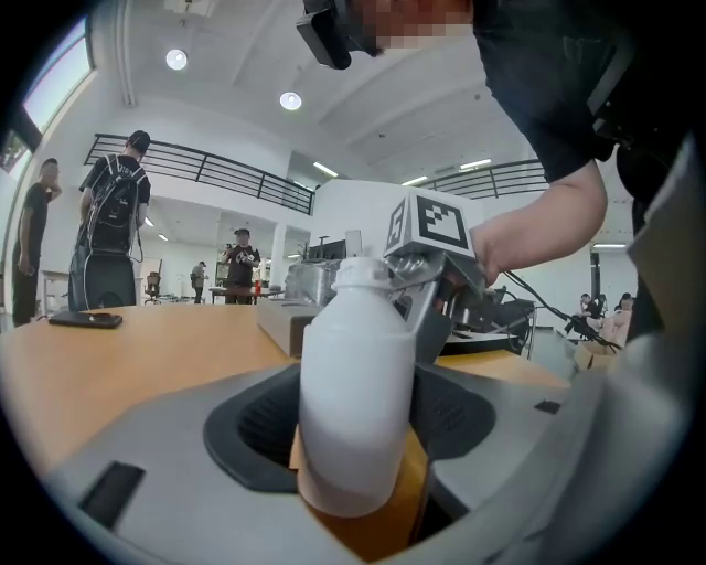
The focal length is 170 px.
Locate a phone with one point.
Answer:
[85,321]

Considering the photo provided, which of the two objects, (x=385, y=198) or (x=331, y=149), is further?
(x=331, y=149)

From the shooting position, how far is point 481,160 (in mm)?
5704

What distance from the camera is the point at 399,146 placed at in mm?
6108

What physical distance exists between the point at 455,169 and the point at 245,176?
9.117 metres

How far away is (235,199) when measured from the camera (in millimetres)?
3932

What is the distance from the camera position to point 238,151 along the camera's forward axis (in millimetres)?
3952

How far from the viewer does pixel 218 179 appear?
3.627 m

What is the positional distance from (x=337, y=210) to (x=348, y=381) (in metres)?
5.142

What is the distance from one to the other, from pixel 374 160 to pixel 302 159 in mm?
3478

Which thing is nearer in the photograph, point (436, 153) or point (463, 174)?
point (463, 174)

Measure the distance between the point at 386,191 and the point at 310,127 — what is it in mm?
4940

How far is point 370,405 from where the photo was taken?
3.69 inches

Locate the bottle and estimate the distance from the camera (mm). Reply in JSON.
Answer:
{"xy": [356, 386], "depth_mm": 95}

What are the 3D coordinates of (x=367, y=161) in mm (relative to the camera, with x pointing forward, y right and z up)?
(7347, 777, 5924)

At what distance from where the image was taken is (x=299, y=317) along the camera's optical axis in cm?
34.1

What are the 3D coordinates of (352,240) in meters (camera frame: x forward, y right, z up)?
(3.523, -0.001, 0.842)

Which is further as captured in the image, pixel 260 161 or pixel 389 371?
pixel 260 161

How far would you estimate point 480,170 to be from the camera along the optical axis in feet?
12.541
